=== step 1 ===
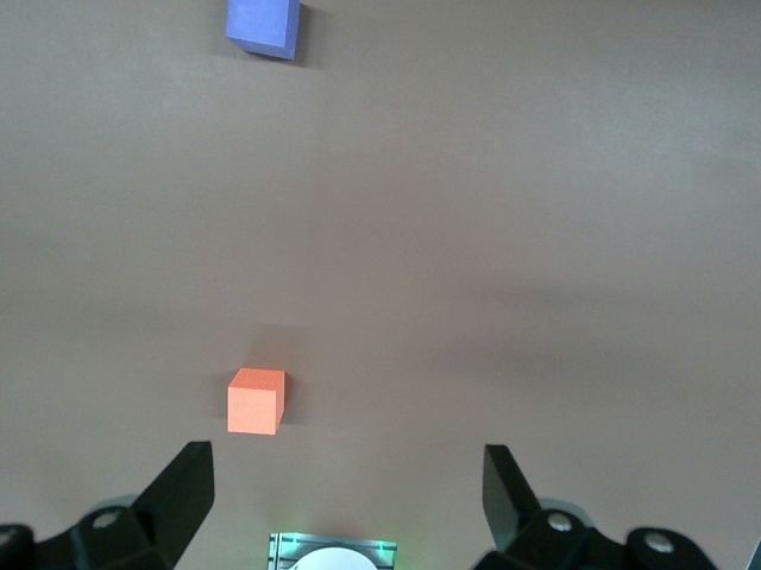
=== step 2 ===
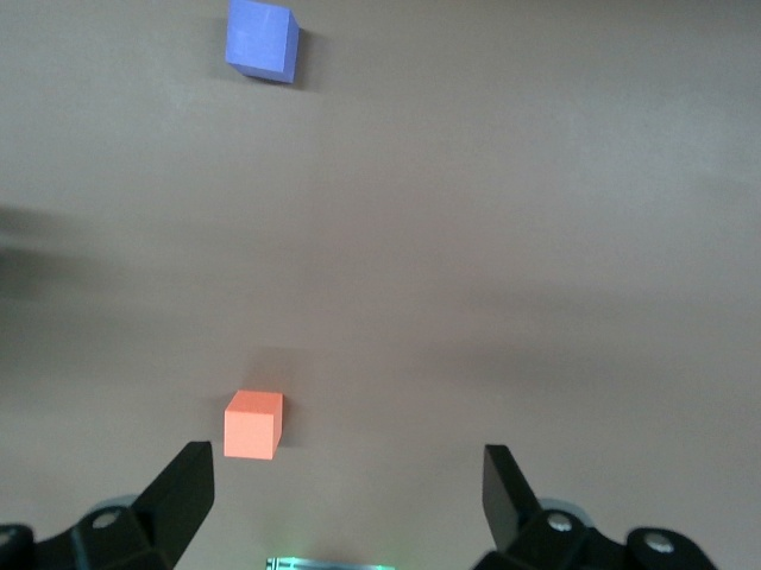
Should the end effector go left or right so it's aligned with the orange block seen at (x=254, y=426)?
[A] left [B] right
[A]
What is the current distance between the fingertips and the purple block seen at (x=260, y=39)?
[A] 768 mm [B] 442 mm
[B]
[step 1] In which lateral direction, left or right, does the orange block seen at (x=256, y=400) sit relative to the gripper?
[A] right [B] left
[B]
